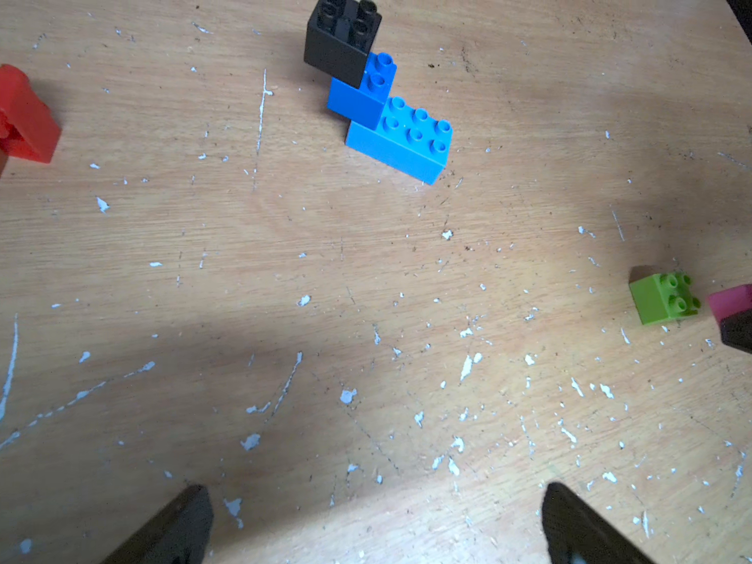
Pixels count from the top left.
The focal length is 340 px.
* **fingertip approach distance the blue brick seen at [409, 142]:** 6.6 in
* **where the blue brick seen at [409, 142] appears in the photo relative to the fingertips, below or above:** Above
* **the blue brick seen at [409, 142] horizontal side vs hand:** Right
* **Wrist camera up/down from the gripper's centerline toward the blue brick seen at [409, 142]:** Up
